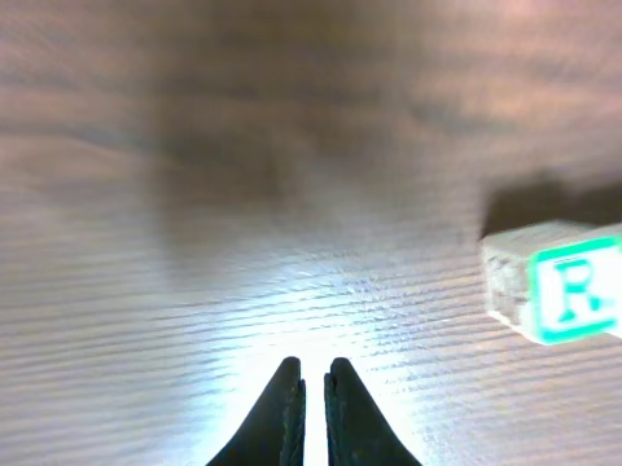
- the spot at pixel <603, 338> vs the spot at pixel <416, 77> nearer: spot at pixel <416, 77>
- point-to-point distance the spot at pixel <249, 96>–the spot at pixel <603, 338> (cm): 17
- depth of the spot at pixel <172, 172> (cm): 14
- farther of the spot at pixel <458, 329> and the spot at pixel <249, 96>: spot at pixel <458, 329>
- measured distance the spot at pixel <458, 165> to the spot at pixel <172, 172> (cm): 10
- lens-to-spot at pixel <458, 165> distance (cm): 15
- camera depth of the spot at pixel <563, 165> (cm): 16
